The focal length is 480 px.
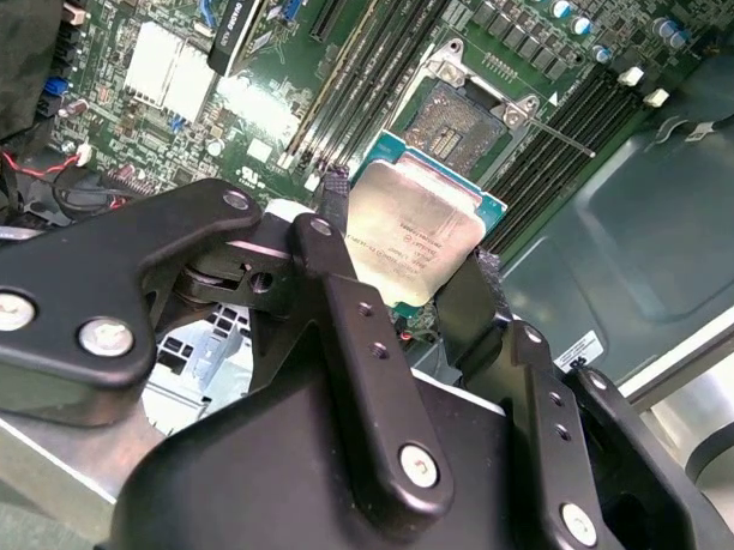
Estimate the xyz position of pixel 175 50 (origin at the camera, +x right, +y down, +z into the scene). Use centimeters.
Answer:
(-10.7, -12.6, 26.3)

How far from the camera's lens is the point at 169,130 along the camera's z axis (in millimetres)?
297

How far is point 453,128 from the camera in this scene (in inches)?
11.22

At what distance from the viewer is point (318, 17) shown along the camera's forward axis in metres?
0.256

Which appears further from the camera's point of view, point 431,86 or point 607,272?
point 431,86

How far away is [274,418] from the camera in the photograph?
66mm

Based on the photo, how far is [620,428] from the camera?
9.9 centimetres

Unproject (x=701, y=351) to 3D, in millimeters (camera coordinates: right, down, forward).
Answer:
(129, 30, 182)

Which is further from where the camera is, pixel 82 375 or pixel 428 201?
pixel 428 201

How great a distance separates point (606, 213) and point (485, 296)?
18.2 cm

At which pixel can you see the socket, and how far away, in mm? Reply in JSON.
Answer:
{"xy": [463, 119], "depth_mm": 281}

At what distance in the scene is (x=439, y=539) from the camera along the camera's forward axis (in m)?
0.062

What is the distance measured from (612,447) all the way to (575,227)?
0.723 ft

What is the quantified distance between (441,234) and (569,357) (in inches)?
5.56

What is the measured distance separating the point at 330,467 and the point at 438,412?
2.6 centimetres

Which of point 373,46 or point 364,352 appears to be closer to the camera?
point 364,352

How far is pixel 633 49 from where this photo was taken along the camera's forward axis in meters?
0.257

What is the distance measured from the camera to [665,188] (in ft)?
0.807
